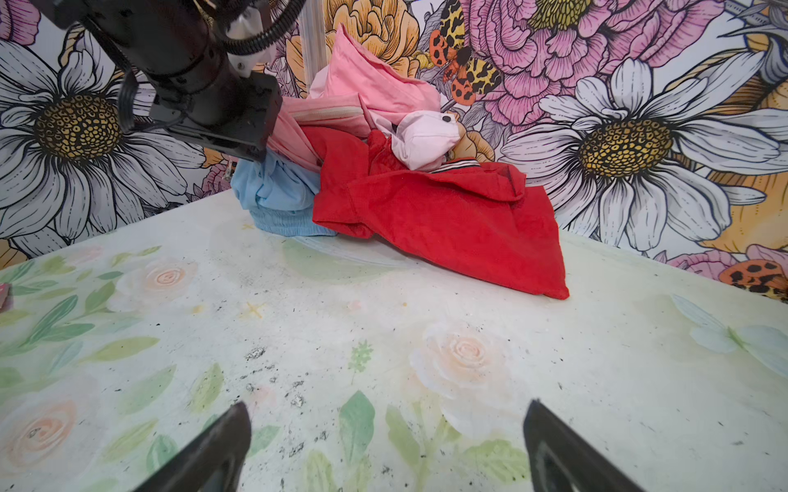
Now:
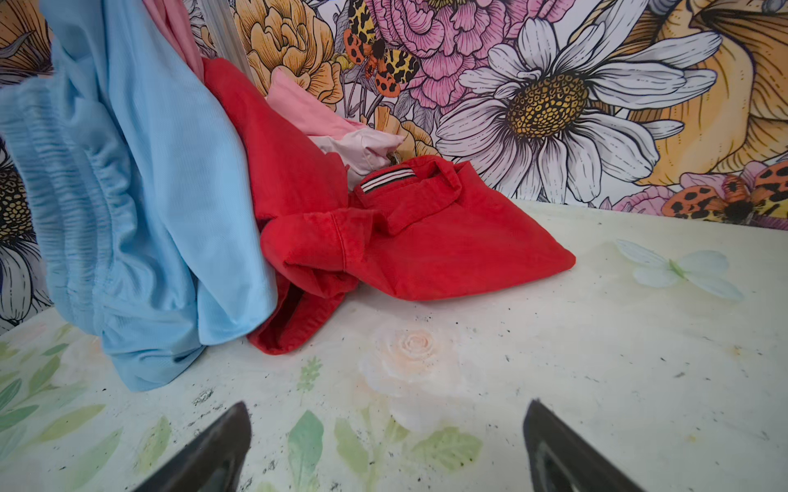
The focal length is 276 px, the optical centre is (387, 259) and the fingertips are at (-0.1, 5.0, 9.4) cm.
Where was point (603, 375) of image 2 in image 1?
[659, 426]
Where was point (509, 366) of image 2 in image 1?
[562, 394]
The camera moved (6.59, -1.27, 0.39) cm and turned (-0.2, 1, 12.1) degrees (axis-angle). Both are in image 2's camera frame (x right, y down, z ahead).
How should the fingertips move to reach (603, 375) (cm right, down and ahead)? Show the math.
Match in image 1: (659, 426)
Lens distortion: small
Without the rotation = (659, 426) rotated by (0.2, -1, -12.1) degrees = (677, 363)
Parallax in x = 677 - 603 = 74 px
Pixels from centre = 677 - 387 = 290 px
Depth = (focal length · move right - pixels from centre · move ahead) / parallax = (276 · 6.59 - 290 · 0.39) / 74 = (1818.84 - 113.1) / 74 = 1705.74 / 74 = 23.1 cm
Right of the camera ≈ 18.2 cm
Down from the camera ≈ 9.1 cm
From the fingertips = (right, down, depth) - fingertips = (18.2, 9.1, 23.1) - (-0.1, 5.0, 9.4) = (18.3, 4.1, 13.7) cm
Between the fingers? no
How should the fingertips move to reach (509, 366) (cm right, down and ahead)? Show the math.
Match in image 1: (562, 394)
Lens distortion: small
Without the rotation = (562, 394) rotated by (0.2, -1, -12.1) degrees = (579, 353)
Parallax in x = 579 - 509 = 70 px
Pixels from centre = 579 - 387 = 192 px
Depth = (focal length · move right - pixels from centre · move ahead) / parallax = (276 · 6.59 - 192 · 0.39) / 70 = (1818.84 - 74.88) / 70 = 1743.96 / 70 = 24.9 cm
Right of the camera ≈ 11.1 cm
Down from the camera ≈ 9.1 cm
From the fingertips = (right, down, depth) - fingertips = (11.1, 9.1, 24.9) - (-0.1, 5.0, 9.4) = (11.2, 4.1, 15.5) cm
Between the fingers? no
